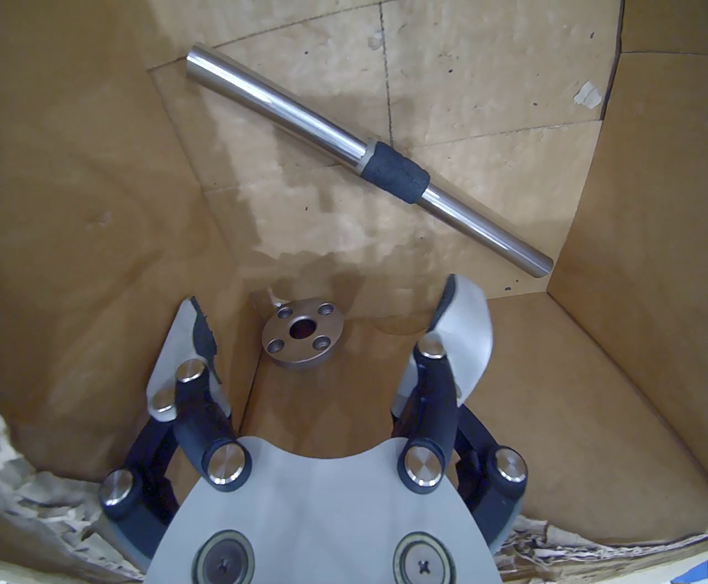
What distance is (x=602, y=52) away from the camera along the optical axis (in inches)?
14.12

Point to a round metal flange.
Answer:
(301, 332)

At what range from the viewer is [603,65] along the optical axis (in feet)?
1.213

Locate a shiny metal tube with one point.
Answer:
[311, 119]

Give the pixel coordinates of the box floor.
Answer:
[487, 72]
